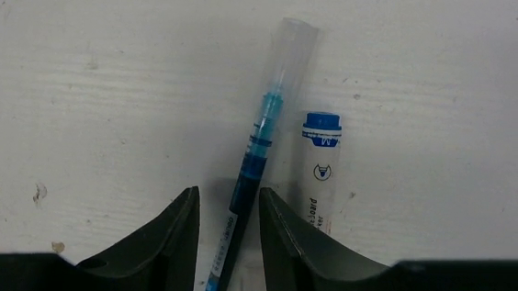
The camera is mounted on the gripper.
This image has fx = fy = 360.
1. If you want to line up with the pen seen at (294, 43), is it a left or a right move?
Right.
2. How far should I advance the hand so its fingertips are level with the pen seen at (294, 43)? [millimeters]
42 mm.
